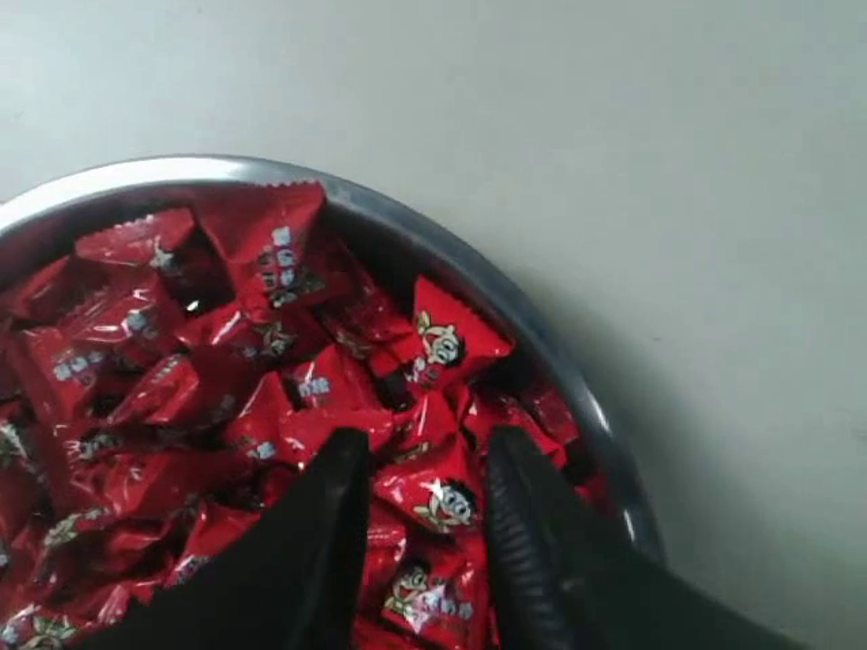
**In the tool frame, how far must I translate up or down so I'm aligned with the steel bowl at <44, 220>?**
up: 2.9 centimetres

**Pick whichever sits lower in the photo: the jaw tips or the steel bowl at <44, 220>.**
the jaw tips

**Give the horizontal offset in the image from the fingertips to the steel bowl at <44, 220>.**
left: 10.0 centimetres

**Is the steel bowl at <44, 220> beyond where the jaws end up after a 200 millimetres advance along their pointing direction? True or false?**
false

